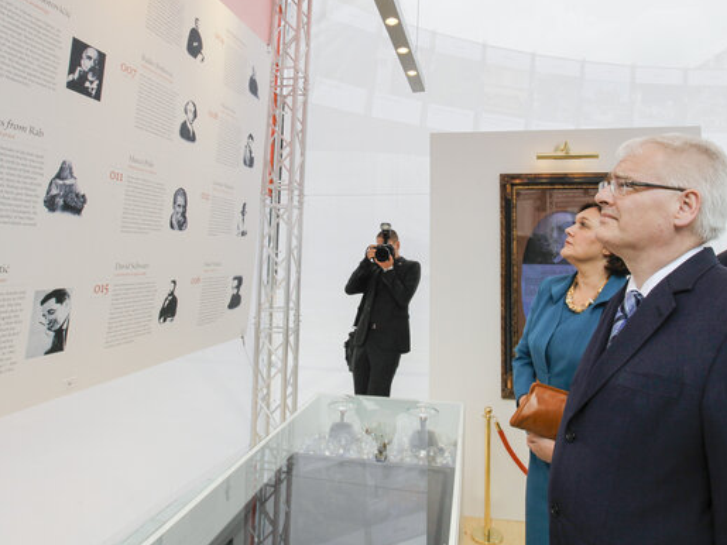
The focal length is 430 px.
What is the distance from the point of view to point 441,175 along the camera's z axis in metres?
3.48

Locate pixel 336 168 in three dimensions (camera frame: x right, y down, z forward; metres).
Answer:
(-0.35, -1.46, 6.04)

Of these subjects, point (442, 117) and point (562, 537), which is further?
point (442, 117)

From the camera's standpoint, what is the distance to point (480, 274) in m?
3.38

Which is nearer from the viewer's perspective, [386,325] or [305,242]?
[386,325]

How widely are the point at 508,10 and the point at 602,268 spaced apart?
5618 millimetres

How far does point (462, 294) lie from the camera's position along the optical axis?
3.40 m

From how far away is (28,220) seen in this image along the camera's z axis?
1800mm

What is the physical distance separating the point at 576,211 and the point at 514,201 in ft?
1.58

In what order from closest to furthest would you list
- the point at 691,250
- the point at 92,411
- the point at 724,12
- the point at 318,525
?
the point at 691,250 → the point at 318,525 → the point at 92,411 → the point at 724,12

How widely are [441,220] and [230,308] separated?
1801 millimetres

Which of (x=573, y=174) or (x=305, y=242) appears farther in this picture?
(x=305, y=242)

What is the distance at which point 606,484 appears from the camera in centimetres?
92

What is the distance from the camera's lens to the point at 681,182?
965 mm

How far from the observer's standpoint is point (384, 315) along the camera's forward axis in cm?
385

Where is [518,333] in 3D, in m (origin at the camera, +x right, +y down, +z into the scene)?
(1.23, 0.48, 3.27)

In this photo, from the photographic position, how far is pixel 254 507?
1.69 metres

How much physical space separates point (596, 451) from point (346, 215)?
526 cm

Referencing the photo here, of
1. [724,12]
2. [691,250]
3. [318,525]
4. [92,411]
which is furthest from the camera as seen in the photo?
[724,12]

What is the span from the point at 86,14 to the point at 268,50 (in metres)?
1.81

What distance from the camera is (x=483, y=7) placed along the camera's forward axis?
20.0 ft

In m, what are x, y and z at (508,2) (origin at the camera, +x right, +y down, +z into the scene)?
(2.14, -3.93, 6.03)

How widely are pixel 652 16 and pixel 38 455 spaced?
8.01 metres
